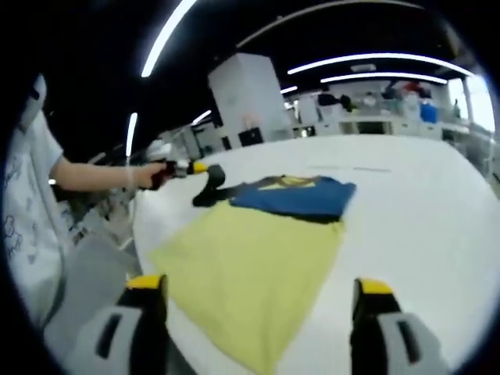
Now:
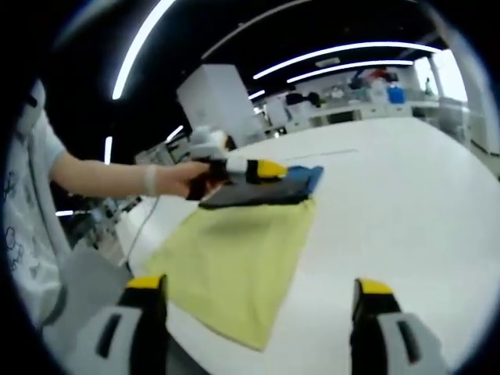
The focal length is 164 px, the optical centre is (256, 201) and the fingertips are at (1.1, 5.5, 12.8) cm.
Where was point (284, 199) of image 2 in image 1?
[313, 215]
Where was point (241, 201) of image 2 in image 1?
[266, 207]
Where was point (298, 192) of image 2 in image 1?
[329, 210]
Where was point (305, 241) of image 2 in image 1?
[332, 266]
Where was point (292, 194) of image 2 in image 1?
[322, 210]
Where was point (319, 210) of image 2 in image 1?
[347, 233]
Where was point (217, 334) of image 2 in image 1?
[223, 352]
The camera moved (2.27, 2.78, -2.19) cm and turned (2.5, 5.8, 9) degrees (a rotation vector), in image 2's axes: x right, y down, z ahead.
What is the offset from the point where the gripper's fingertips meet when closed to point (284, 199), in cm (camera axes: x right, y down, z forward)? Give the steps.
In image 1: (313, 215)
Lens distortion: small
With the camera's turn undone = (313, 215) rotated by (-2.5, -5.8, -9) degrees = (297, 214)
Shift in y = 214 - 199 = 15 px
Pixels from centre = 214 - 201 = 13 px
Depth = (focal length * move down - pixels from centre * move ahead) / shift = (164 * 2.78 - 13 * (-2.19)) / 15 = (455.92 - (-28.47)) / 15 = 484.39 / 15 = 32.3 cm
Right of the camera = (x - centre x) * depth / focal length = (284 - 256) * 32.3 / 164 = 5.5 cm
Down from the camera = (y - centre y) * depth / focal length = (199 - 201) * 32.3 / 164 = -0.4 cm
Offset = (right, down, depth) - fingertips = (5.5, -0.4, 32.3) - (1.1, 5.5, 12.8) = (4.4, -5.9, 19.5) cm
Between the fingers? no
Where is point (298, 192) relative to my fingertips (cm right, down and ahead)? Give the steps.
In image 1: (329, 210)
Lens distortion: small
With the camera's turn undone = (329, 210) rotated by (-2.5, -5.8, -9) degrees = (311, 207)
Shift in y = 207 - 192 = 15 px
Pixels from centre = 207 - 201 = 6 px
Depth = (focal length * move down - pixels from centre * move ahead) / shift = (164 * 2.78 - 6 * (-2.19)) / 15 = (455.92 - (-13.14)) / 15 = 469.06 / 15 = 31.3 cm
Right of the camera: about 8.2 cm
Down from the camera: about -1.8 cm
Offset = (right, down, depth) - fingertips = (8.2, -1.8, 31.3) - (1.1, 5.5, 12.8) = (7.1, -7.3, 18.5) cm
Between the fingers? no
